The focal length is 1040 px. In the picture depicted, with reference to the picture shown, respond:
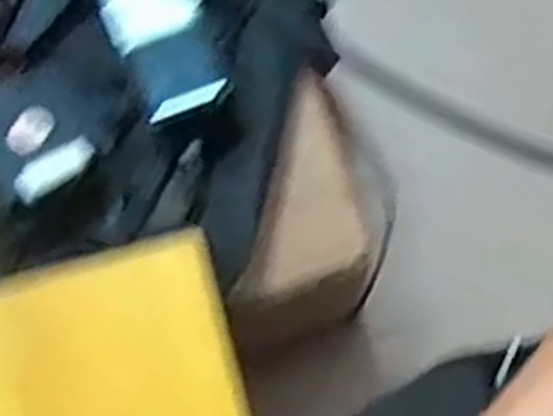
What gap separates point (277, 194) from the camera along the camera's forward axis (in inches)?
26.42

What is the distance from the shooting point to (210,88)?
65.0cm

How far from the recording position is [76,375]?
1.249 feet

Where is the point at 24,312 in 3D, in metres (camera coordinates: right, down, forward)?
(-0.091, 0.038, 0.384)

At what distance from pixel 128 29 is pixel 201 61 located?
0.050 metres

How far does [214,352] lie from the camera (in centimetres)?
37.4

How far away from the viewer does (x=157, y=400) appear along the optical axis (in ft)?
1.236

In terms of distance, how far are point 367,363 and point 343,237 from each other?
25.9cm

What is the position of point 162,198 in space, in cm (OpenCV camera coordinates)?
(-7.0, -0.6, 64.6)

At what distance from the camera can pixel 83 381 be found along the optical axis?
0.381m

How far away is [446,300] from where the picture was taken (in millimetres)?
921

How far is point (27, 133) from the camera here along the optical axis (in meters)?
0.631

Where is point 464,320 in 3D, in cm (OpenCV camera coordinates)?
(16.6, 9.9, 91.6)

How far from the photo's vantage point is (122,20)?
65.4 centimetres

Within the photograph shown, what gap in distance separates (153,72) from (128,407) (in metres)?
0.314

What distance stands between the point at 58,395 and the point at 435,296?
58.3cm
